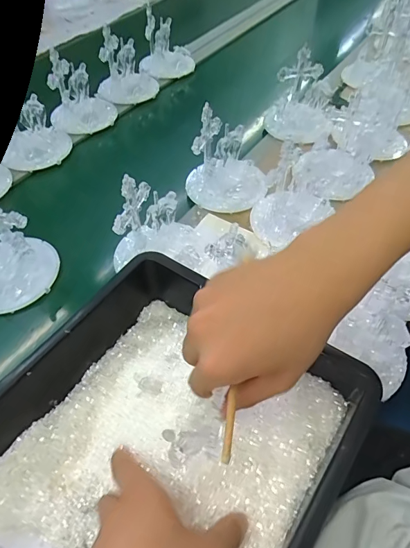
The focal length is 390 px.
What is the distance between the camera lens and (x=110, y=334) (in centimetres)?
43.4

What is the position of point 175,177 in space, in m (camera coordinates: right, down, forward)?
(-0.078, -0.258, 1.030)

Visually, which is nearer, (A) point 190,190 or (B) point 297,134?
(A) point 190,190

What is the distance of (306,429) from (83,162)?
0.73 meters

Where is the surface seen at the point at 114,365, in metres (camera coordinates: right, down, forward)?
(-0.093, 0.095, 0.399)

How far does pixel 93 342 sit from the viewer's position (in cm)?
42.2

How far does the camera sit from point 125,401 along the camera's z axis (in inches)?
14.45

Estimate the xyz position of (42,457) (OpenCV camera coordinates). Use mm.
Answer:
(-148, 167, 352)

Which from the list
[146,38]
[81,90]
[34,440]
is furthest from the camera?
[146,38]

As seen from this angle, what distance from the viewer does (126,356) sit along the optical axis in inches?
15.91

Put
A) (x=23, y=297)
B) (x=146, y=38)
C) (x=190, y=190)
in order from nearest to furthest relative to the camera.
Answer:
(x=23, y=297) < (x=190, y=190) < (x=146, y=38)

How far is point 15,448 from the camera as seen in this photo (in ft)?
1.19

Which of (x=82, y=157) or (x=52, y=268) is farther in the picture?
(x=82, y=157)

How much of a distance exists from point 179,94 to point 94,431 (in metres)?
0.89

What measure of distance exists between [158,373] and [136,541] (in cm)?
15.6

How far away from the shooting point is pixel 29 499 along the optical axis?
0.33 metres

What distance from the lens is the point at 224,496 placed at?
31.2 centimetres

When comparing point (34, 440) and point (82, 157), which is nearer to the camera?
point (34, 440)

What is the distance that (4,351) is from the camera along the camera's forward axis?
905 millimetres

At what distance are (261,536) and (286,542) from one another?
0.02 m

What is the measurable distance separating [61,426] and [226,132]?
0.46 meters

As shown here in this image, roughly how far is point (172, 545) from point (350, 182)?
557 millimetres

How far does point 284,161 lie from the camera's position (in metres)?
0.51
